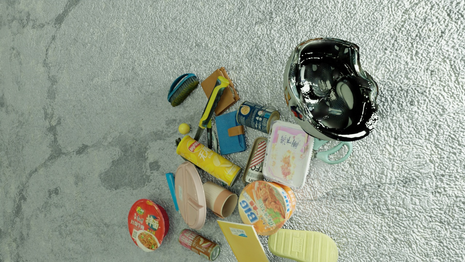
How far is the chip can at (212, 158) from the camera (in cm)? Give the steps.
Edge pixels: (179, 142), (238, 178)
Real size across the line of sight ≈ 22.2 cm
Size in pixels = √((238 − 179)² + (178 − 142)²) = 69 px
Focal length ≈ 330 px
Distance from the camera = focal length × real size / size in pixels = 330 × 22.2 / 69 = 106.2 cm
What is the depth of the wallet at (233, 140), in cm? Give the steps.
Edge pixels: (227, 112), (234, 152)
Real size across the line of sight ≈ 13.2 cm
Size in pixels = √((234 − 227)² + (152 − 112)²) = 41 px
Distance from the camera = focal length × real size / size in pixels = 330 × 13.2 / 41 = 106.2 cm
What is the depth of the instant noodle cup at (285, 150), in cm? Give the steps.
Edge pixels: (295, 124), (281, 183)
Real size across the line of sight ≈ 17.3 cm
Size in pixels = √((295 − 281)² + (183 − 124)²) = 61 px
Distance from the camera = focal length × real size / size in pixels = 330 × 17.3 / 61 = 93.6 cm
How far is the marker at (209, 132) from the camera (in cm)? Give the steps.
Edge pixels: (209, 120), (210, 148)
Real size across the line of sight ≈ 9.9 cm
Size in pixels = √((210 − 209)² + (148 − 120)²) = 28 px
Distance from the camera = focal length × real size / size in pixels = 330 × 9.9 / 28 = 116.7 cm
